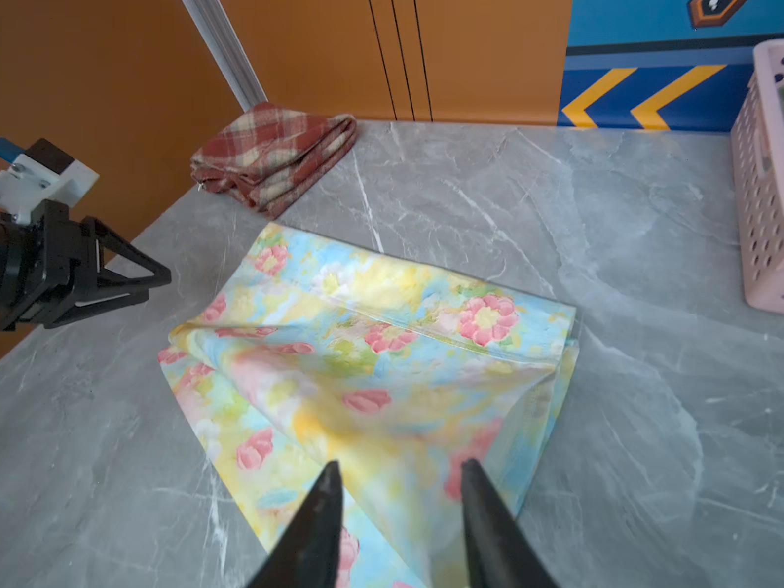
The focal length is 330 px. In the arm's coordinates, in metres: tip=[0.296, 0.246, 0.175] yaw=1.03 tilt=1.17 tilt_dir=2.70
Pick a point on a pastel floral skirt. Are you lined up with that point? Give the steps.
Pastel floral skirt: at (388, 365)
Going straight down, the gripper lands at: (457, 535)
Gap right in the picture: about -0.045 m
Gap up in the picture: about 0.114 m
Picture right, in the arm's axes = (cos(yaw), sin(yaw)) = (cos(1.03), sin(1.03)) = (0.515, 0.857)
Picture up, in the arm's axes = (-sin(yaw), cos(yaw)) = (-0.857, 0.515)
Move = gap right * picture right + gap up * picture up = -0.045 * (0.515, 0.857) + 0.114 * (-0.857, 0.515) = (-0.121, 0.020) m
New position = tip + move = (0.296, 0.246) + (-0.121, 0.020) = (0.175, 0.266) m
Length of the move = sqrt((-0.121)^2 + 0.020^2) = 0.123 m
Lined up (within 0.02 m)? 0.123 >= 0.02, so no
